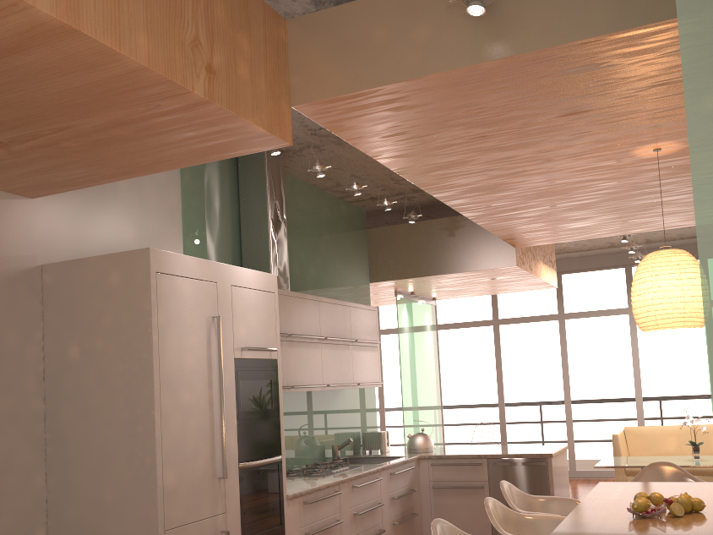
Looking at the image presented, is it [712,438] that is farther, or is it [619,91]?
[712,438]

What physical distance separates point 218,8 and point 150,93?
1.55 feet

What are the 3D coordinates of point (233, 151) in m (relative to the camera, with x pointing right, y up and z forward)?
(-0.55, 0.51, 3.41)

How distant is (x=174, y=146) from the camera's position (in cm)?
330

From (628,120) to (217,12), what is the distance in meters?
2.07

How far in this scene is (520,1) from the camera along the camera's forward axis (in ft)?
9.79

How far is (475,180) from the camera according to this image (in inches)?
186

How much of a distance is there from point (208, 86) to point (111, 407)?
1750 millimetres

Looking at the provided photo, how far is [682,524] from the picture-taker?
3.39 m

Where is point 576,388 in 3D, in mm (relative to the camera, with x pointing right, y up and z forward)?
(3304, -1810, 11006)

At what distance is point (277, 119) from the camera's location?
3261mm

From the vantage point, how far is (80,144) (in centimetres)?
323

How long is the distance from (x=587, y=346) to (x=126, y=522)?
28.7 ft

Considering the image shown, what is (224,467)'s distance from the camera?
12.9ft

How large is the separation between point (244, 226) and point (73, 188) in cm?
189

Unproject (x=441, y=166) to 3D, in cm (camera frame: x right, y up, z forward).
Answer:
(50, 59, 439)

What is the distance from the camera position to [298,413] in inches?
243

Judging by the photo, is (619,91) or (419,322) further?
(419,322)

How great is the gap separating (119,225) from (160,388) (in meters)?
1.35

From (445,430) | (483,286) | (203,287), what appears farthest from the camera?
(445,430)

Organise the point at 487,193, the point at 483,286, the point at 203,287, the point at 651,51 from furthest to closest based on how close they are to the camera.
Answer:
the point at 483,286 > the point at 487,193 > the point at 203,287 > the point at 651,51

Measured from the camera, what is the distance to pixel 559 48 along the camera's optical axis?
2.93 metres
